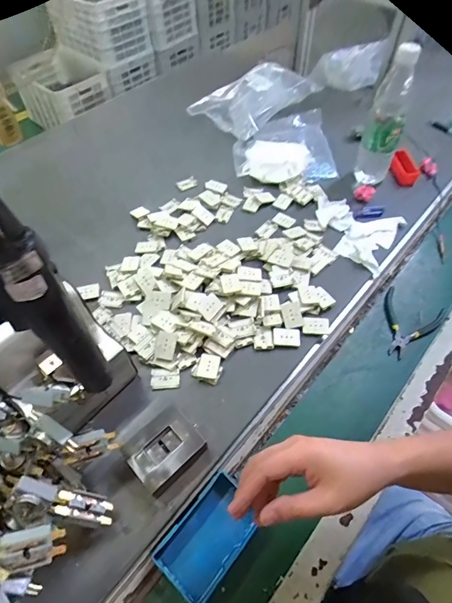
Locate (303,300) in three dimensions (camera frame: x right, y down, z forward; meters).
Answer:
(0.117, -0.001, 0.547)

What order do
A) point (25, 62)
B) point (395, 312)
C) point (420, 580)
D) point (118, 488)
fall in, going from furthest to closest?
point (25, 62) → point (395, 312) → point (118, 488) → point (420, 580)

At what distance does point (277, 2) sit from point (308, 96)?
5.746 ft

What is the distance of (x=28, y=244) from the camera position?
0.23 metres

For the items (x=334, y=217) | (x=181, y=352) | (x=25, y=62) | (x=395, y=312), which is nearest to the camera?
(x=181, y=352)

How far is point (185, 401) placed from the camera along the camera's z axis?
46.8 centimetres

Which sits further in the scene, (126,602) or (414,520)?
(414,520)

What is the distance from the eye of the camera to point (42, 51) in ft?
6.40

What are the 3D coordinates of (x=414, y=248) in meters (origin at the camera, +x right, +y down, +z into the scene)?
(0.351, -0.099, 0.676)

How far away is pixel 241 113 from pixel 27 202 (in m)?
0.48

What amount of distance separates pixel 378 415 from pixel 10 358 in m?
0.45

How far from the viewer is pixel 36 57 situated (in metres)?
1.96

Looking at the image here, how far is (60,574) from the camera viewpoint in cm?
36.4

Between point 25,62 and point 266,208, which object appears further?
point 25,62

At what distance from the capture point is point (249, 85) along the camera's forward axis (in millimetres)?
777

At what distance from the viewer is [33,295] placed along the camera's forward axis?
24.0cm

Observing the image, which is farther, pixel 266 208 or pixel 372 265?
pixel 266 208

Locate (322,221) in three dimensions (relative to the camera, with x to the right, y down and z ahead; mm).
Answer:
(168, -139, 636)

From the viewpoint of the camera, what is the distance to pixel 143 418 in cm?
46.4

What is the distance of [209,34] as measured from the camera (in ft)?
6.64

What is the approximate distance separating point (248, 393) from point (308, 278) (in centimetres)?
20.3

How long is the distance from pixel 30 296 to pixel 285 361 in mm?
365

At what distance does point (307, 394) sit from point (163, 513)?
0.24 m
